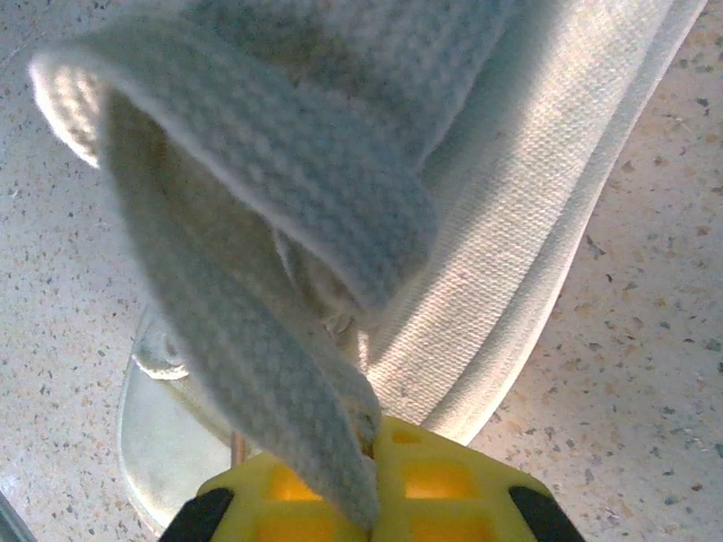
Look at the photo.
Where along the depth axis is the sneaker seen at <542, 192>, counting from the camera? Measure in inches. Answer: The distance between the lens and the sneaker seen at <542, 192> is 3.7 inches.
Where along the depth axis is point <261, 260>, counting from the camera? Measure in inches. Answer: The distance between the lens and point <261, 260> is 2.6 inches.
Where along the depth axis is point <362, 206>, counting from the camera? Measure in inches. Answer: The distance between the lens and point <362, 206> is 2.4 inches.
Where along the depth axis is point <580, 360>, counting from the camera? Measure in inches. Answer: The distance between the lens and point <580, 360> is 4.8 inches.
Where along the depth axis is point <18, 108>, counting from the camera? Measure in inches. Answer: The distance between the lens and point <18, 108> is 8.4 inches.
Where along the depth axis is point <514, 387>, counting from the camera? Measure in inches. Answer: The distance between the lens and point <514, 387> is 5.1 inches.
